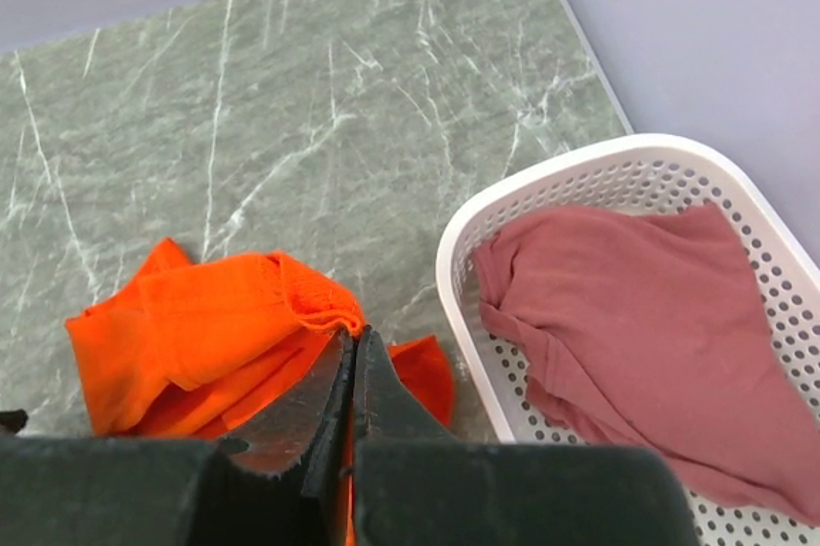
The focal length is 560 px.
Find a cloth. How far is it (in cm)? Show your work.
Pixel: (636, 316)
Edge pixels: (552, 420), (769, 328)
Size in the image = sqrt((769 - 552)**2 + (420 - 328)**2) = 236 px
Actual size ~ 17.2 cm
Depth = focal length * actual size / size in the image = 560 * 17.2 / 236 = 40.8 cm
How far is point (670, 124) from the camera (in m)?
0.50
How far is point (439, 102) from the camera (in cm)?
53.6
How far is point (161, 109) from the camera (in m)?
0.56
